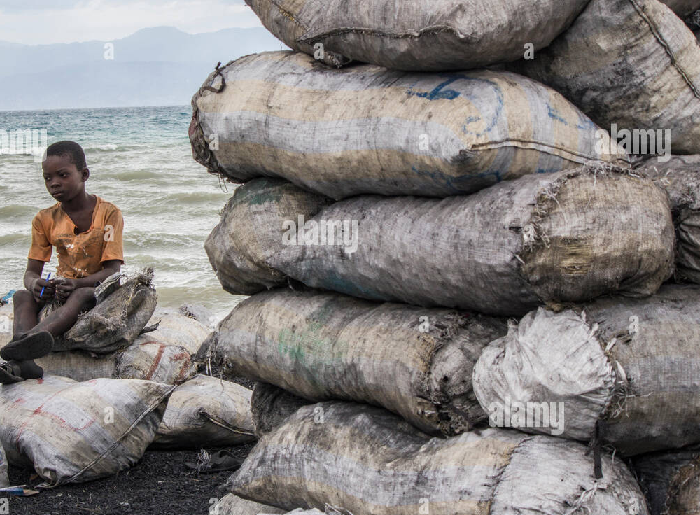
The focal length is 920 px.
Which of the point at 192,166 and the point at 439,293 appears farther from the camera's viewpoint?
the point at 192,166

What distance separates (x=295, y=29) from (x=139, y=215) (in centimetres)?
1147

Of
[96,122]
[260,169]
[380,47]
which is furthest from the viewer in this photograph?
[96,122]

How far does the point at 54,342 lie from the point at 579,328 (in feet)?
11.0

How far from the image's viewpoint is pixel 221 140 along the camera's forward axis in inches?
152

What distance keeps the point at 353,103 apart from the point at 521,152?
2.34 feet

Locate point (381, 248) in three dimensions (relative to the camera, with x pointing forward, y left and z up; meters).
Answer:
(3.26, -0.11, 0.03)

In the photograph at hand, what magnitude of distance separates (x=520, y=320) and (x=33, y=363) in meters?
3.00

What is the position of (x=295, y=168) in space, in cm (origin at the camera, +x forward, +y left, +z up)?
(356, 21, 34)

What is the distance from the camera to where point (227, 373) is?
4.07 metres

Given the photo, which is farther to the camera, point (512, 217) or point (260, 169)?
point (260, 169)

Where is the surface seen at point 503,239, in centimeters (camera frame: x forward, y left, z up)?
(272, -45, 5)

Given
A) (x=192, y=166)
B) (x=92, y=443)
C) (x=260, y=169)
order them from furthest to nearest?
1. (x=192, y=166)
2. (x=92, y=443)
3. (x=260, y=169)

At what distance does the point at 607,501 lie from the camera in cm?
266

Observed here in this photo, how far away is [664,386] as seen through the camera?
2.70m

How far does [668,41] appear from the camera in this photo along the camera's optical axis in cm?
305

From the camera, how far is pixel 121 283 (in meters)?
5.29

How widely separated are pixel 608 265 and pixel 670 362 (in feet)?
1.16

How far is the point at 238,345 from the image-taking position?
3.95m

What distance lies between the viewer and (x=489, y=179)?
2917mm

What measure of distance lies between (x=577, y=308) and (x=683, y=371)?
0.35m

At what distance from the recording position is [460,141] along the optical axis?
9.24 ft

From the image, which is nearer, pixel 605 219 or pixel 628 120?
pixel 605 219
